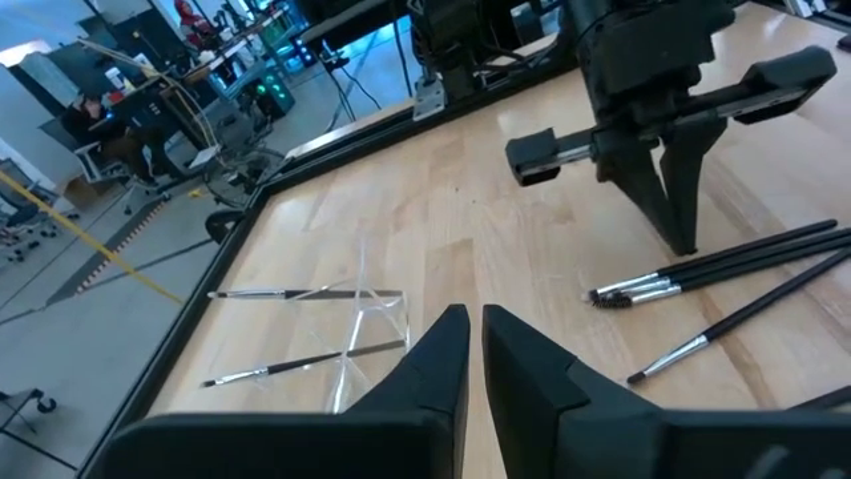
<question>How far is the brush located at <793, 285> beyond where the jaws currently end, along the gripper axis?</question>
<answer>0.126 meters</answer>
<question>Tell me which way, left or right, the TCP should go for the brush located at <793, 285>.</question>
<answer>right</answer>
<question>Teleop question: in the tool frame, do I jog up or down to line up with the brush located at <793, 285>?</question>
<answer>down</answer>
